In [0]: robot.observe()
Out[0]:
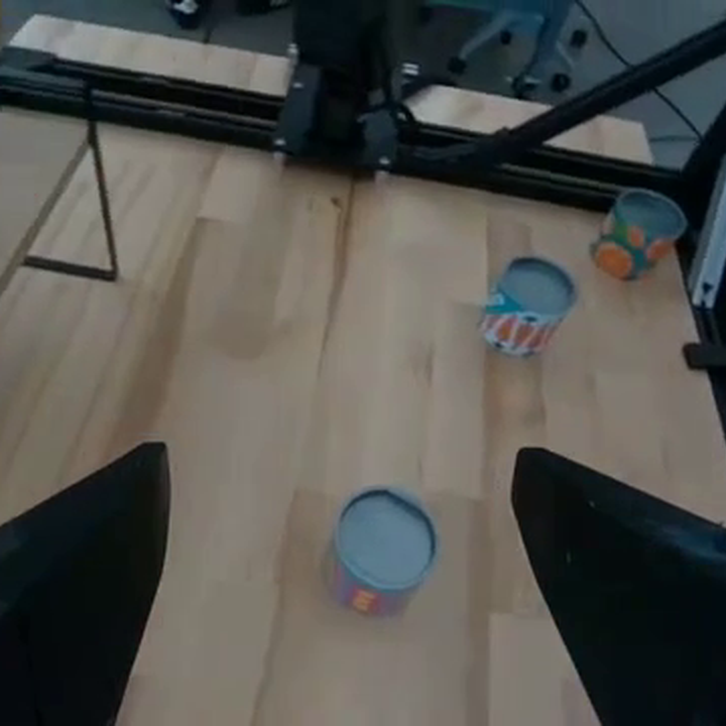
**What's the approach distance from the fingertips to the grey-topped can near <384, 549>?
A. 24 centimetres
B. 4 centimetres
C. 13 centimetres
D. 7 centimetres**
A

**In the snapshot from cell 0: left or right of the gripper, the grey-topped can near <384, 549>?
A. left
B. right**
B

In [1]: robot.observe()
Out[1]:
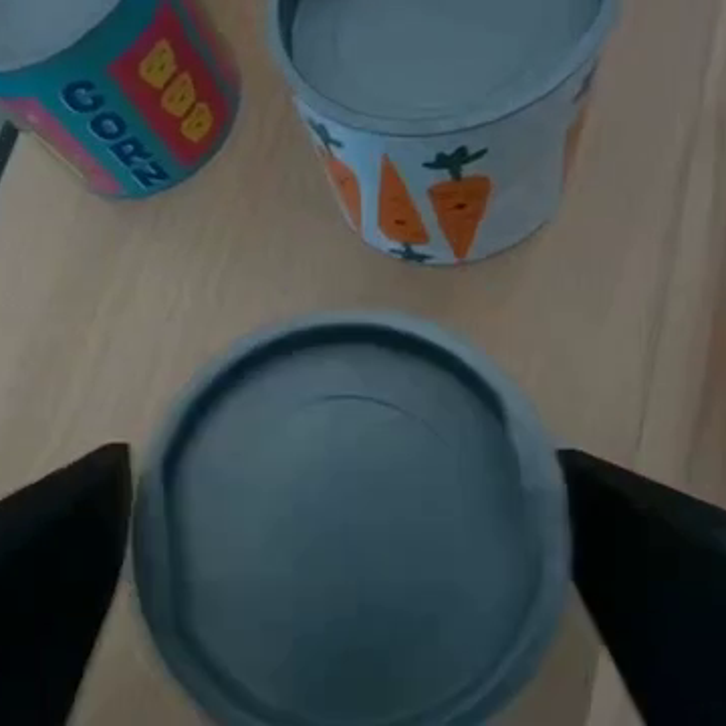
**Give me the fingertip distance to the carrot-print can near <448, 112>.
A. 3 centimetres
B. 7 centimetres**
B

